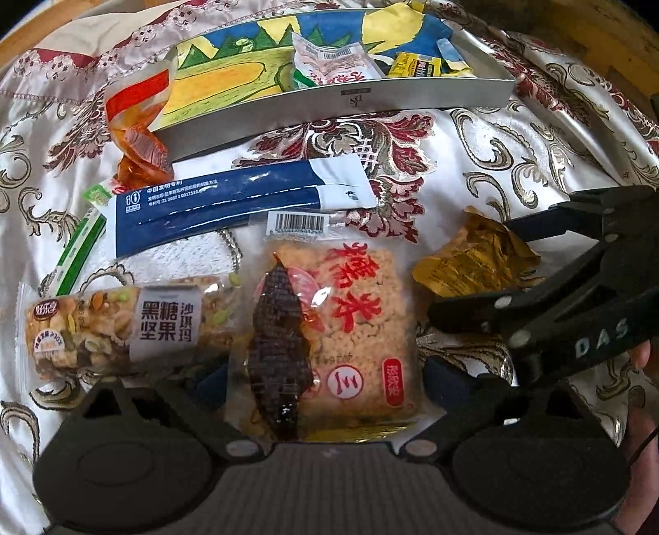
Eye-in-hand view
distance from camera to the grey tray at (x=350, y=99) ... 8.4 inches.
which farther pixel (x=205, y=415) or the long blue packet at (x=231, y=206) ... The long blue packet at (x=231, y=206).
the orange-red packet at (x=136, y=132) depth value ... 6.0 inches.
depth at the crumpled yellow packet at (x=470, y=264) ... 6.7 inches.
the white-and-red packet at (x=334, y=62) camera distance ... 10.4 inches.
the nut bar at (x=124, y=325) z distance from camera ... 4.8 inches.
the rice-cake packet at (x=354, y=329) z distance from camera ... 5.8 inches.
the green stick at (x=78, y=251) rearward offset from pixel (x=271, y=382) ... 1.4 inches.
